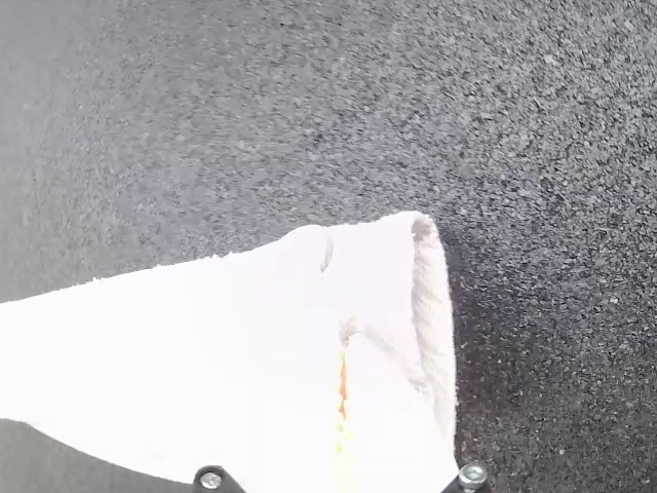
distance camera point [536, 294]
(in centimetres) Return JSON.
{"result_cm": 15.6}
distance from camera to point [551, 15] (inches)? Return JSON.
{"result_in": 6.0}
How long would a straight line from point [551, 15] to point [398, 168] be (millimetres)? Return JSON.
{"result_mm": 75}
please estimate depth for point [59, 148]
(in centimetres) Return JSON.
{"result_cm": 33.0}
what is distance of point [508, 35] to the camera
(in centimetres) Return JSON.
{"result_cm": 16.2}
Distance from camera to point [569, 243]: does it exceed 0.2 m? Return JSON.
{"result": false}
